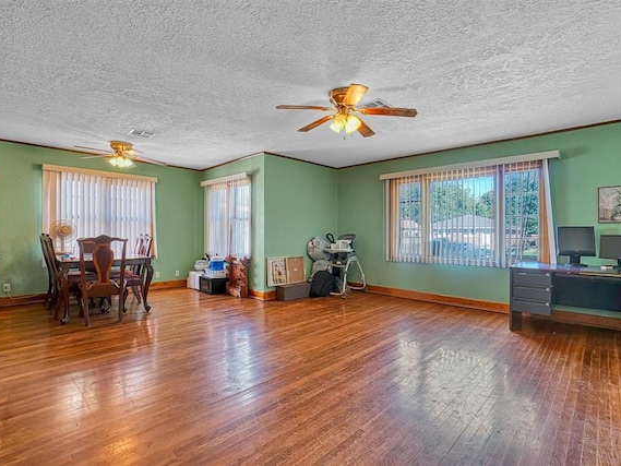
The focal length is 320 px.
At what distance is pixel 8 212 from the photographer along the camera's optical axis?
517 centimetres

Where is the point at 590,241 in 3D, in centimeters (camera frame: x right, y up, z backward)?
(345, -11, -386)

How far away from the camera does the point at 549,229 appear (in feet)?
14.0

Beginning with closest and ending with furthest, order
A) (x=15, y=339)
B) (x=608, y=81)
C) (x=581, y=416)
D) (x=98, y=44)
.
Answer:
(x=581, y=416), (x=98, y=44), (x=608, y=81), (x=15, y=339)

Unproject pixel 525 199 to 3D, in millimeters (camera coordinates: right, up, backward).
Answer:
(3076, 482, -4524)

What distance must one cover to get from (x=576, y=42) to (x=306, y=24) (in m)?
1.95

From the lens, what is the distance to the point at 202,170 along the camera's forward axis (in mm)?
7375

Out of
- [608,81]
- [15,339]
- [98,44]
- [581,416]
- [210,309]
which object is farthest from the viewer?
[210,309]

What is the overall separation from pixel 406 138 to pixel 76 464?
187 inches

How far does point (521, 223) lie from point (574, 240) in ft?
2.31

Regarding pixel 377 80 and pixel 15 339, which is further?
pixel 15 339

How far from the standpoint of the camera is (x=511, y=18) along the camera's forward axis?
2.03 m

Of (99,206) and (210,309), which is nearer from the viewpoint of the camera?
(210,309)

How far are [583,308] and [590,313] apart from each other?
0.10 metres

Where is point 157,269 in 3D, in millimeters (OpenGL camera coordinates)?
(-3117, -739, -6741)

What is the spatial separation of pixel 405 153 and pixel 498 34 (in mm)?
3485

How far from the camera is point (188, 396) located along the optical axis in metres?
2.34

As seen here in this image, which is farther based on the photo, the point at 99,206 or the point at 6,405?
the point at 99,206

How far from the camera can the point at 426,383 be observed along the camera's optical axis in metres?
2.51

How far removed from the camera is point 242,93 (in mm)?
3212

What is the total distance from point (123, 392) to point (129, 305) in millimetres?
3234

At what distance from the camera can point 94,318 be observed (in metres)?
4.42

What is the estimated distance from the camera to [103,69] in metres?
2.78
